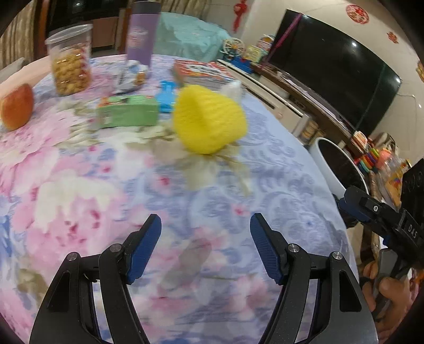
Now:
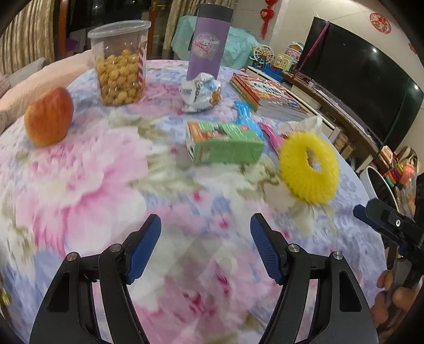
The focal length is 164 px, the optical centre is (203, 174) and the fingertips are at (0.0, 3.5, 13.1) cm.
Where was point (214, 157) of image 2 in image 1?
[115, 120]
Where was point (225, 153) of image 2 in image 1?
[123, 115]
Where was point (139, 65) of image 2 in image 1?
[82, 61]
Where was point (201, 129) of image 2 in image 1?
[108, 100]
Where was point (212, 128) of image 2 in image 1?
[120, 99]
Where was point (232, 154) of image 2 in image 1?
[129, 116]
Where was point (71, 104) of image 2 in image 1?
[33, 96]
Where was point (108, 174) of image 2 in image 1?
[46, 141]
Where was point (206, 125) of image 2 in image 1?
[117, 98]
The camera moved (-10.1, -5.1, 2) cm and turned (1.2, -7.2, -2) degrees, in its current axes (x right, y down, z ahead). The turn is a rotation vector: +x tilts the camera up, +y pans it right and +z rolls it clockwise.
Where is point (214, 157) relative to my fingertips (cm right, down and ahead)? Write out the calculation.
Match in image 1: (115, 120)
Lens distortion: too large to triangulate
Estimated depth ≈ 17.7 cm
Right of the camera = (x − centre x) × depth / focal length = (214 − 203) × 17.7 / 164 = 1.2 cm
Down from the camera = (y − centre y) × depth / focal length = (157 − 174) × 17.7 / 164 = -1.8 cm
From the fingertips = (right, down, depth) − fingertips = (1.2, -1.8, 17.7) − (0.0, 3.5, 13.1) = (1.2, -5.3, 4.6) cm
If I closed now, would that point be between the fingertips? no
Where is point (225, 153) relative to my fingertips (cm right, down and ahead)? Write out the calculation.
Match in image 1: (123, 115)
Lens distortion: too large to triangulate
Estimated depth ≈ 17.7 cm
Right of the camera = (x − centre x) × depth / focal length = (225 − 203) × 17.7 / 164 = 2.4 cm
Down from the camera = (y − centre y) × depth / focal length = (153 − 174) × 17.7 / 164 = -2.3 cm
From the fingertips = (right, down, depth) − fingertips = (2.4, -2.3, 17.7) − (0.0, 3.5, 13.1) = (2.4, -5.8, 4.6) cm
If I closed now, would that point be between the fingertips? no
